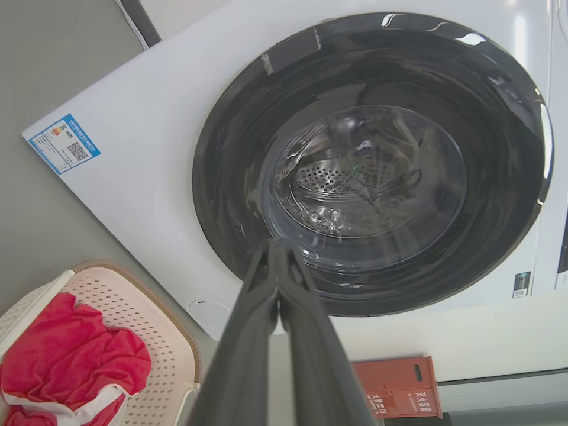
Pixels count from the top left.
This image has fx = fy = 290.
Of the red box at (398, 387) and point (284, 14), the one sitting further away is the red box at (398, 387).
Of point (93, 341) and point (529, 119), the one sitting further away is point (93, 341).
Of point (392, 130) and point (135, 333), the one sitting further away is point (135, 333).
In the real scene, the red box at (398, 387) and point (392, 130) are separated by 1.77 m, point to point.
